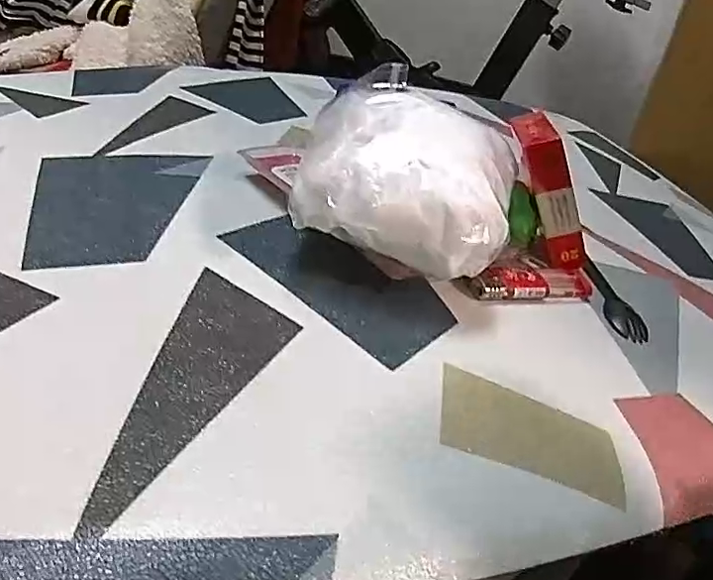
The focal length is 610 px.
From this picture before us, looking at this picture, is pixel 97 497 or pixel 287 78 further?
pixel 287 78

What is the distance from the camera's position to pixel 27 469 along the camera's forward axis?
177mm

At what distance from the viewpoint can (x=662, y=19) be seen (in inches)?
46.33

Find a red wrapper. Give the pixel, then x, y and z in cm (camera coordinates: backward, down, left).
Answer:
[533,285], at (-33.2, -0.5, -9.8)

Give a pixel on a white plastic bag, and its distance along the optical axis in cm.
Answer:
(404, 182), 27.3 cm

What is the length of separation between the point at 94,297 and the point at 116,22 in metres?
0.66

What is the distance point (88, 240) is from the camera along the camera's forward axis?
11.75 inches

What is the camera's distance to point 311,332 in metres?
0.27

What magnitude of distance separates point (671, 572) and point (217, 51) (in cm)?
94.4

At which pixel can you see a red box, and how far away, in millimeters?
[552,193], 342 millimeters

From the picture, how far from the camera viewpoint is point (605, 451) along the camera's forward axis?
247 millimetres

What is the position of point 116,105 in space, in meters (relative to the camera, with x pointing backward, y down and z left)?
(-0.487, -0.169, 0.202)

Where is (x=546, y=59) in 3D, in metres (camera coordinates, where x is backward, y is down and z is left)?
(-1.338, -0.566, -0.443)

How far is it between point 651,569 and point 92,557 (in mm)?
807

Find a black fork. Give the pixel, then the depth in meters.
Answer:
(621, 311), 0.351 meters

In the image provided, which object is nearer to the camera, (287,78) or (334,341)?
(334,341)

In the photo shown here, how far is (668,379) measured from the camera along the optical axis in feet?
1.01

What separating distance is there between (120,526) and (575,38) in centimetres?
142.8

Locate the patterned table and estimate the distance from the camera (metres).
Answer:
[136, 370], 0.227 metres

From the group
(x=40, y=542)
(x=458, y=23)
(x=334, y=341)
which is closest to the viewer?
(x=40, y=542)

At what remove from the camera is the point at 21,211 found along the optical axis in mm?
314

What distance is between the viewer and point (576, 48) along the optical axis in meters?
1.29
